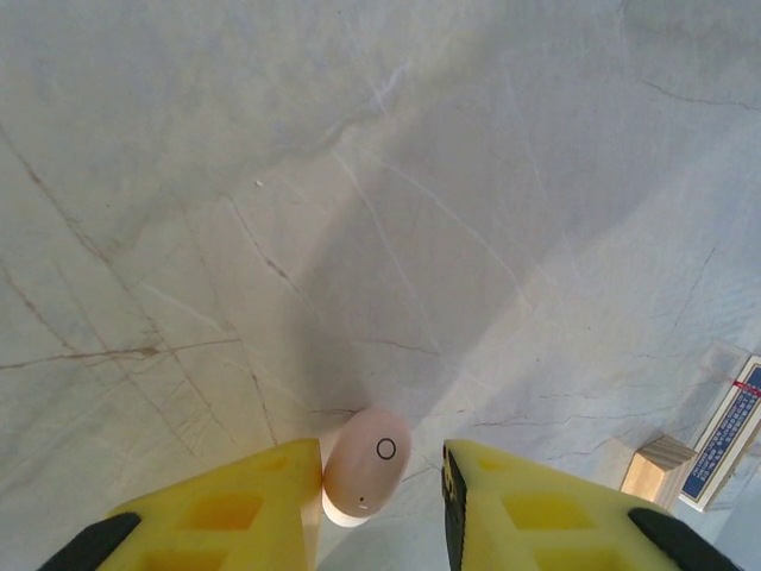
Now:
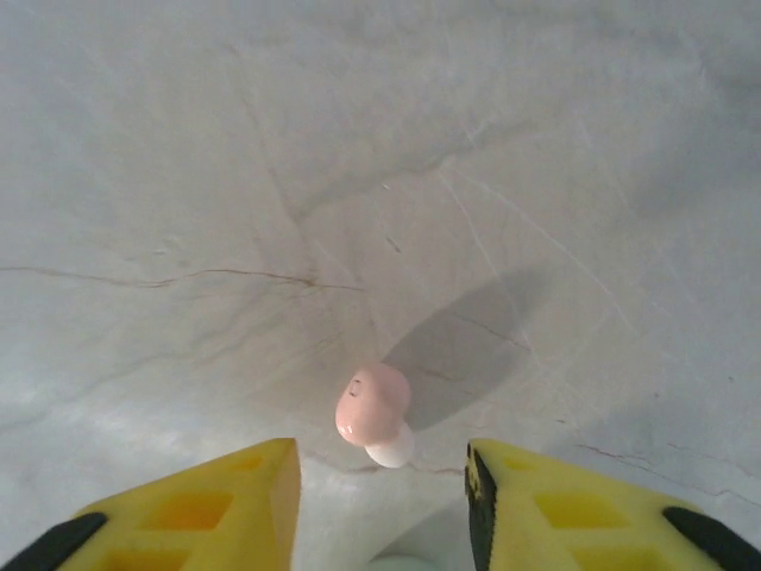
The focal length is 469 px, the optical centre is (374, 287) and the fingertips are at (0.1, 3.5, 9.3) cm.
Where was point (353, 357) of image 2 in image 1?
[234, 429]
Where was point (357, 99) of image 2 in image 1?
[196, 29]
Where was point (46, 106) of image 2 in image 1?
out of view
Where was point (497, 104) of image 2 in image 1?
[414, 42]
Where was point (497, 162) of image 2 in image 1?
[411, 132]
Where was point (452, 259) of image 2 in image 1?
[355, 273]
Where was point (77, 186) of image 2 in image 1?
out of view
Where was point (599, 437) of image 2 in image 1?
[491, 412]
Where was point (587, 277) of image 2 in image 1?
[496, 264]
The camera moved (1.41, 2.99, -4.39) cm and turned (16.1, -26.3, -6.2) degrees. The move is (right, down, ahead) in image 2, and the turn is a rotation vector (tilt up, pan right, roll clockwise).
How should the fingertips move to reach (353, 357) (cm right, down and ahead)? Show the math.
Same point in image 1: (234, 429)
Lens distortion: small
With the camera's turn undone = (234, 429) rotated by (-16.1, 26.3, 6.2) degrees = (428, 577)
Parallax in y = 577 - 357 = 220 px
Pixels from centre = 577 - 287 = 290 px
Depth = (focal length · move down - pixels from centre · move ahead) / parallax = (469 · 2.99 - 290 · (-4.39)) / 220 = (1402.31 - (-1273.1)) / 220 = 2675.41 / 220 = 12.2 cm
Right of the camera = (x - centre x) · depth / focal length = (353 - 374) · 12.2 / 469 = -0.5 cm
Down from the camera = (y - centre y) · depth / focal length = (357 - 287) · 12.2 / 469 = 1.8 cm
From the fingertips = (right, down, depth) - fingertips = (-0.5, 1.8, 12.2) - (0.1, 3.5, 9.3) = (-0.6, -1.7, 2.9) cm
Would the fingertips close on that exact spot? no
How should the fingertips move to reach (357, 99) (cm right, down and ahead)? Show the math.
Same point in image 1: (196, 29)
Lens distortion: small
With the camera's turn undone = (196, 29) rotated by (-16.1, 26.3, 6.2) degrees = (444, 186)
Parallax in x = 444 - 357 = 87 px
Pixels from centre = 444 - 374 = 70 px
Depth = (focal length · move right - pixels from centre · move ahead) / parallax = (469 · 1.41 - 70 · (-4.39)) / 87 = (661.29 - (-307.3)) / 87 = 968.59 / 87 = 11.1 cm
Right of the camera = (x - centre x) · depth / focal length = (357 - 374) · 11.1 / 469 = -0.4 cm
Down from the camera = (y - centre y) · depth / focal length = (99 - 287) · 11.1 / 469 = -4.4 cm
From the fingertips = (right, down, depth) - fingertips = (-0.4, -4.4, 11.1) - (0.1, 3.5, 9.3) = (-0.5, -7.9, 1.8) cm
Would the fingertips close on that exact spot? no
